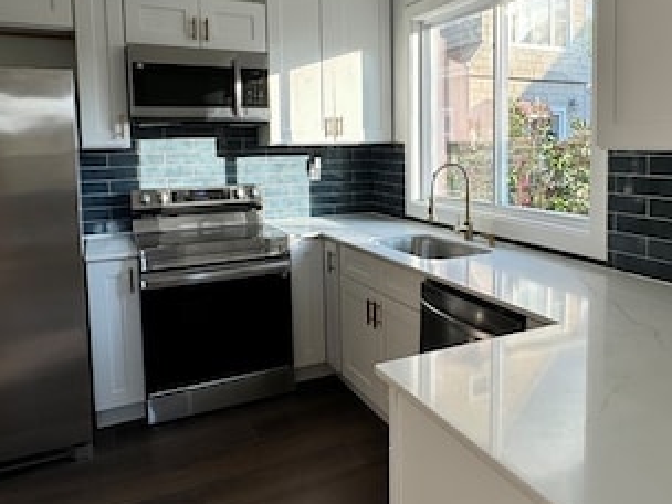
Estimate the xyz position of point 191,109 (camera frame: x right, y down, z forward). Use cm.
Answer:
(-72, -76, 306)

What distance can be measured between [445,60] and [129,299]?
2.11 m

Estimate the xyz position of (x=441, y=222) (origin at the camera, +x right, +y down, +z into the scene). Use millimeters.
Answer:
(623, -187, 3258)

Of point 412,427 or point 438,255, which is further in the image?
point 438,255

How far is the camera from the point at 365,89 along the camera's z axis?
3504mm

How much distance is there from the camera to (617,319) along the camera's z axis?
5.16ft

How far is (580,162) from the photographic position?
2.33 metres

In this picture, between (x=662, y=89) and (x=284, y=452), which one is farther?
(x=284, y=452)

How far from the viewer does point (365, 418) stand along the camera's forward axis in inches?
117

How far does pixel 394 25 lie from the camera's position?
137 inches

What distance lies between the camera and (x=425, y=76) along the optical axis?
3351 millimetres

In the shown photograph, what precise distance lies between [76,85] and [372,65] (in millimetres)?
1605

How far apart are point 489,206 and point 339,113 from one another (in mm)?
1132

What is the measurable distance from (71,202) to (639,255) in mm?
2340

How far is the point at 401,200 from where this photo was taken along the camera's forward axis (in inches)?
143

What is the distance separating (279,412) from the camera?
3134mm

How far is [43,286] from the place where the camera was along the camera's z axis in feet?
8.92

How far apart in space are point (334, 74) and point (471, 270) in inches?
68.4

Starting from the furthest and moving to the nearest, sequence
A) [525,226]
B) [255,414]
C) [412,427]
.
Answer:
1. [255,414]
2. [525,226]
3. [412,427]

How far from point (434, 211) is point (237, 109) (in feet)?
4.01

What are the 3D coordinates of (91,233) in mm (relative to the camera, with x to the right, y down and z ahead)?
(-1267, -135, 3358)

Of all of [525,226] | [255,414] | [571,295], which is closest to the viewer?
[571,295]

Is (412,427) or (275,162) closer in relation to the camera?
(412,427)
